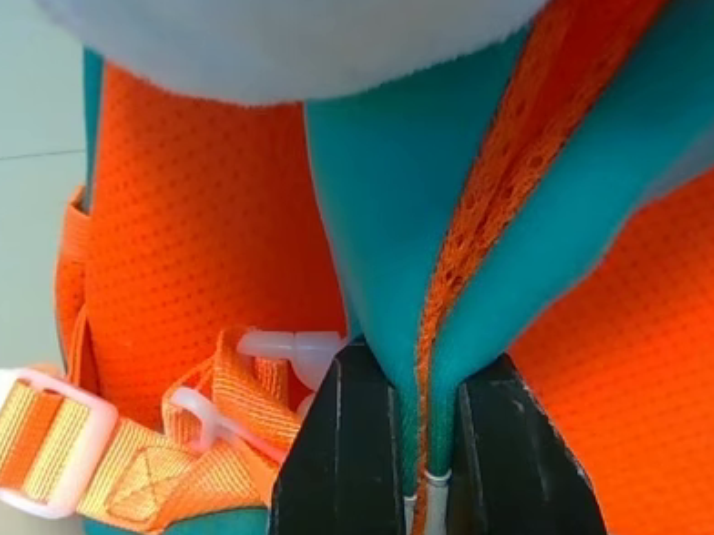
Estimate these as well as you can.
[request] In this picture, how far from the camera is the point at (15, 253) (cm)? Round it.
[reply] 34 centimeters
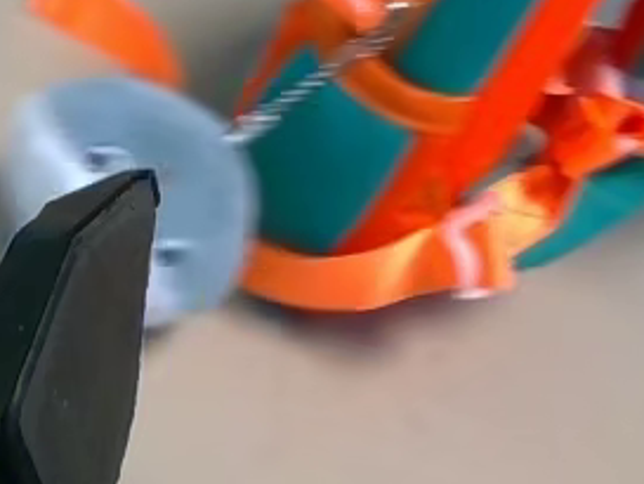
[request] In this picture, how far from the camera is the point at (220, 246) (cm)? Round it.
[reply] 29 centimeters
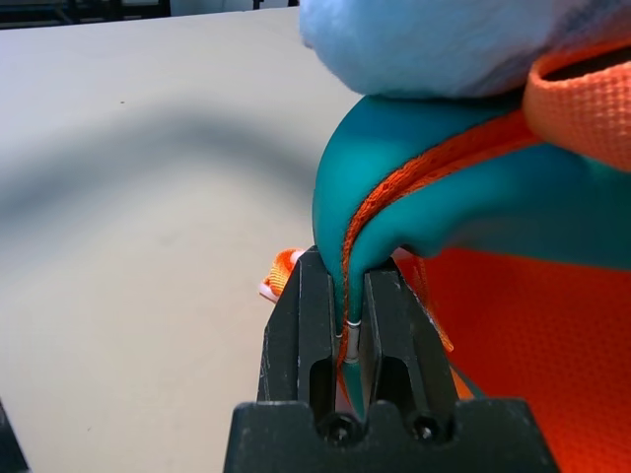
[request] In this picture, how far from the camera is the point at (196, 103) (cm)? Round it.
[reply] 50 centimeters
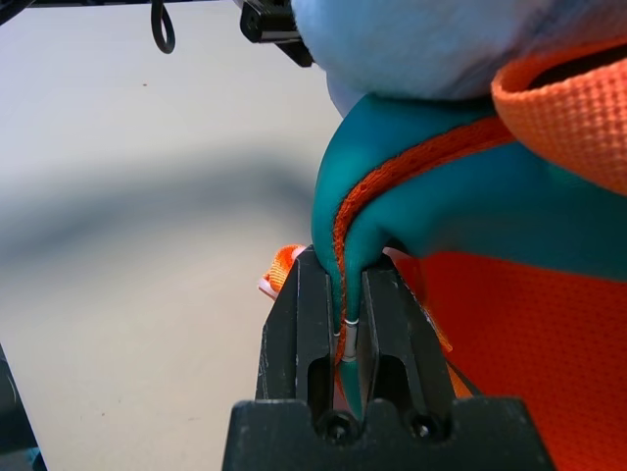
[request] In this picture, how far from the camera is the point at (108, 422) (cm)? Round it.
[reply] 21 centimeters
